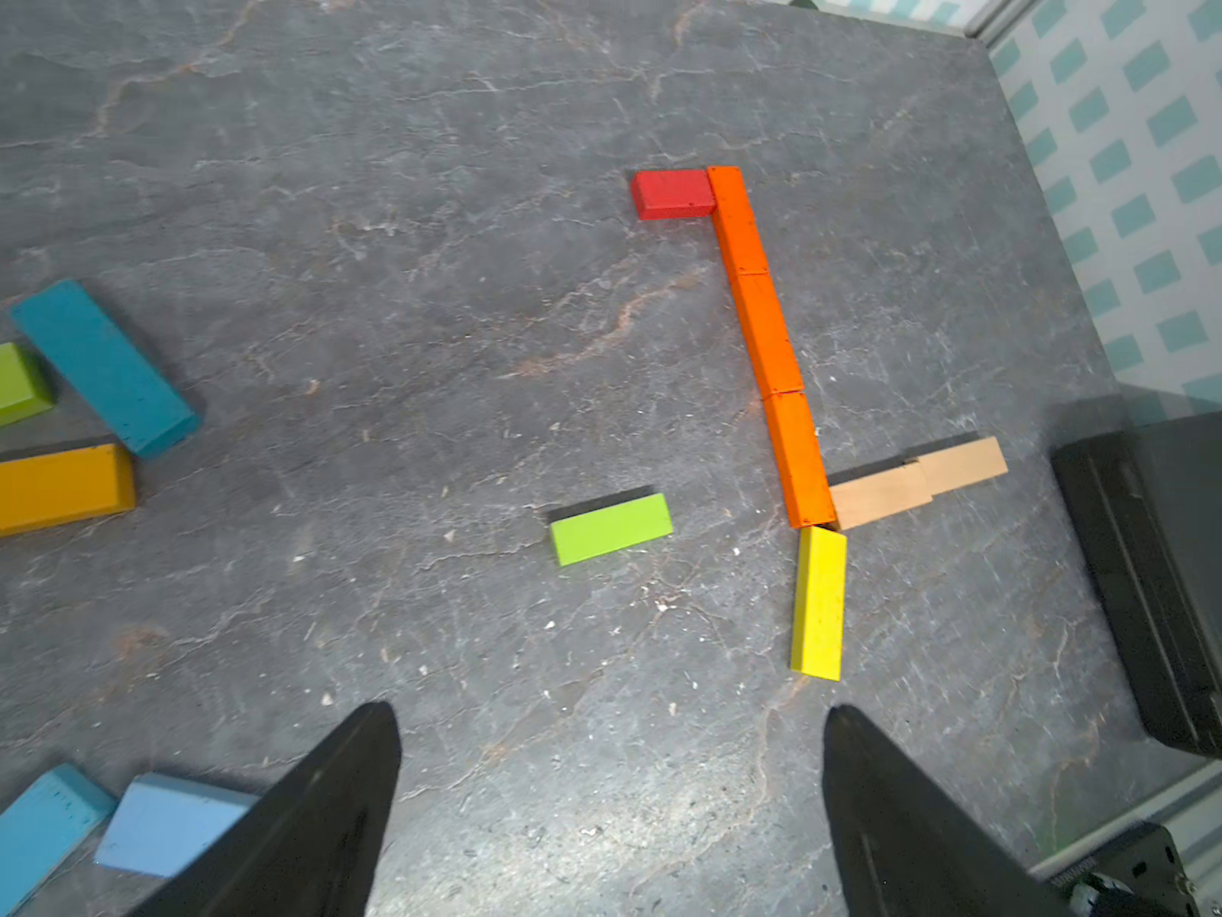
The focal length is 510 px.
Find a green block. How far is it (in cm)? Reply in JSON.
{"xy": [616, 526], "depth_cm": 31.0}
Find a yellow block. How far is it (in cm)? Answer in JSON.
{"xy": [825, 545], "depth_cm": 34.9}
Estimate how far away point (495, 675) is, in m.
0.282
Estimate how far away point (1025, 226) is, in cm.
53.4
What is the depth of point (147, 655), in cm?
24.1
